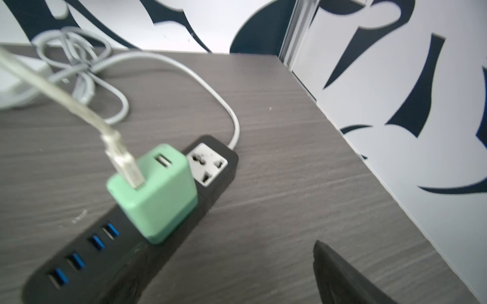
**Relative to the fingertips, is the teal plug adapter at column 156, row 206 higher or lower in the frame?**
higher

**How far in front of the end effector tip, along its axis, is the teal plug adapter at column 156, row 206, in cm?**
~1.2 cm

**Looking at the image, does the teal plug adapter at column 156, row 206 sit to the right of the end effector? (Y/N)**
N

